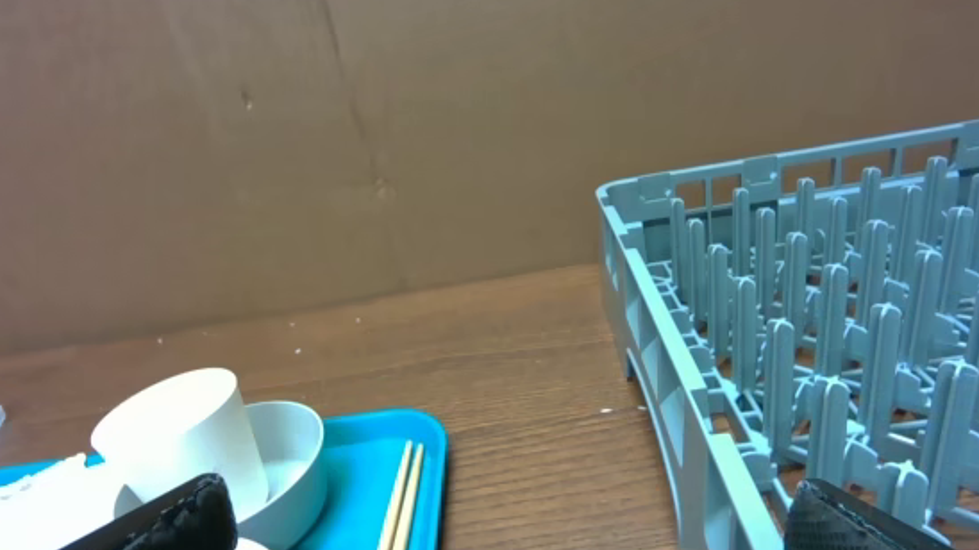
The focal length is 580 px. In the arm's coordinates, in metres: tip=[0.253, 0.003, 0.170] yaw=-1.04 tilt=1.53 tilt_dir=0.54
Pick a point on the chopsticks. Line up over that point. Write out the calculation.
Chopsticks: pixel (395, 524)
Where the gripper would land: below the image
Error right in the image ~ -0.100 m
Error up in the image ~ 0.170 m
Image right, in the arm's axes = (cos(yaw), sin(yaw)) = (cos(-1.04), sin(-1.04)) = (0.506, -0.862)
Image up, in the arm's axes = (-sin(yaw), cos(yaw)) = (0.862, 0.506)
Move = error right * image right + error up * image up = -0.100 * (0.506, -0.862) + 0.170 * (0.862, 0.506) = (0.096, 0.172) m
Goal = tip + move = (0.253, 0.003) + (0.096, 0.172) = (0.349, 0.175) m
Length of the move = sqrt(0.096**2 + 0.172**2) = 0.197 m
Lined up before the move (within 0.02 m)? 0.197 >= 0.02, so no
